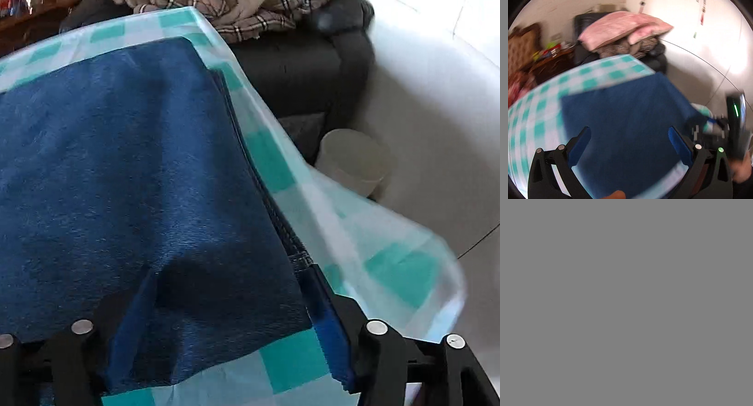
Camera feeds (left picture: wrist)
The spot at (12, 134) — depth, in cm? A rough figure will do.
Approximately 15 centimetres.
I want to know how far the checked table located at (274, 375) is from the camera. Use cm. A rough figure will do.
Maybe 12 centimetres.
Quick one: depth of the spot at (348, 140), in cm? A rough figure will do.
It's about 89 centimetres away.
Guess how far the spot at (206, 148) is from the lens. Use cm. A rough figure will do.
The depth is 14 centimetres.
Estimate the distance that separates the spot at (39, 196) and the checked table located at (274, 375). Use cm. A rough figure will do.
16 centimetres or so.
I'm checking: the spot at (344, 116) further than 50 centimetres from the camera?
yes
